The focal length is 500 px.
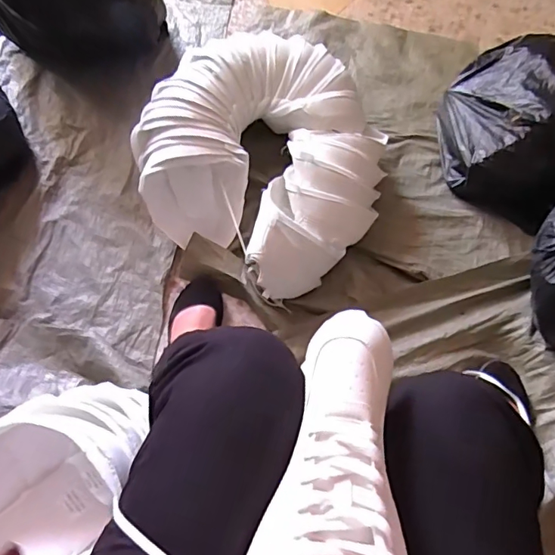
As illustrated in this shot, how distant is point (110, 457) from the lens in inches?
17.65

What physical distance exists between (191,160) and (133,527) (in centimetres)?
72.2

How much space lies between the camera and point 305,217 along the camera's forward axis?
0.880 meters

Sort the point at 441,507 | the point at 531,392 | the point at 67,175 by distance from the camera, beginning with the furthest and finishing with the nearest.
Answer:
1. the point at 67,175
2. the point at 531,392
3. the point at 441,507

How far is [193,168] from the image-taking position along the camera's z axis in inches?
36.94

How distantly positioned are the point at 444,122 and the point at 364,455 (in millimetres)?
923

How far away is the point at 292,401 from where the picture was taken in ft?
1.199

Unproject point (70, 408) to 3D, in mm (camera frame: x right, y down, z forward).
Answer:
(-215, 136, 517)

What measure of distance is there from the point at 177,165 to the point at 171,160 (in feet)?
0.050

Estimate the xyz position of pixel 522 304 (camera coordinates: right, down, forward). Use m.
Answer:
(0.442, 0.048, 0.895)

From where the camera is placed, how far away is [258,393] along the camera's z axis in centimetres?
36.0

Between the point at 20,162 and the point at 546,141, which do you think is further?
the point at 20,162

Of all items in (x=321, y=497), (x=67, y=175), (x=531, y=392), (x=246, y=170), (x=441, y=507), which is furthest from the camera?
(x=67, y=175)

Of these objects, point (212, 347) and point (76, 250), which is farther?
point (76, 250)

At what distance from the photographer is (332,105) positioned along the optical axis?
0.956 meters

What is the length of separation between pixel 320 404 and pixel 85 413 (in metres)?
0.297

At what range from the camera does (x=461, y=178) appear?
3.314ft

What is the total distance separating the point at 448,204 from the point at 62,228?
2.569ft

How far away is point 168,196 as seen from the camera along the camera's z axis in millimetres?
933

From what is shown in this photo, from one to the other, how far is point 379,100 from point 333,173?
390 mm

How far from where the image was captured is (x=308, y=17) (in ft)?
4.222

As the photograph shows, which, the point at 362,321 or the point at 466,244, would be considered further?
the point at 466,244

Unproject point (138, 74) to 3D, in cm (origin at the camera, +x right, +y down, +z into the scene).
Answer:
(-32.0, -46.8, 114.6)
